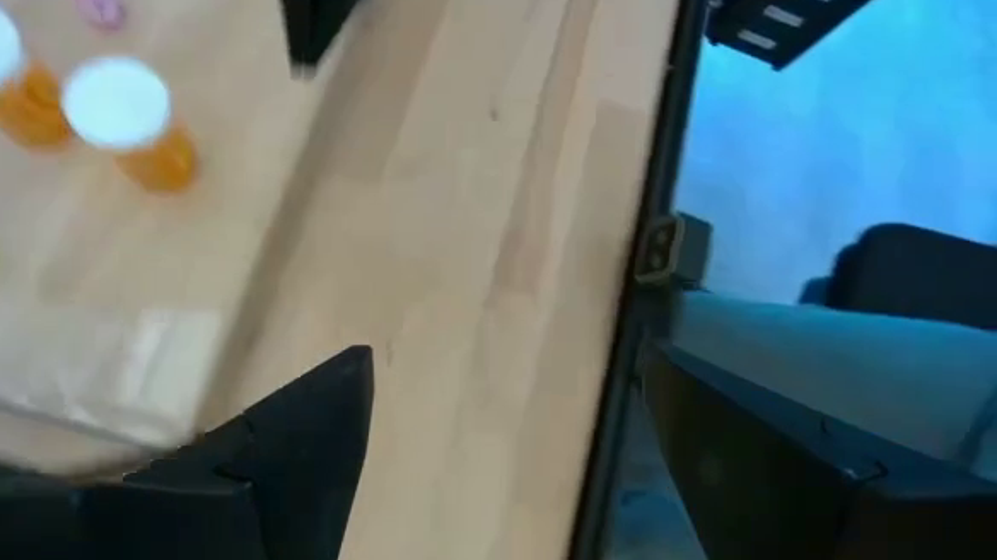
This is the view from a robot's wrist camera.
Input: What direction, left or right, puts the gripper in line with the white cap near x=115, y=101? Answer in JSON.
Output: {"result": "left"}
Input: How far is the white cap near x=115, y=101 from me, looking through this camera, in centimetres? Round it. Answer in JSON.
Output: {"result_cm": 26}
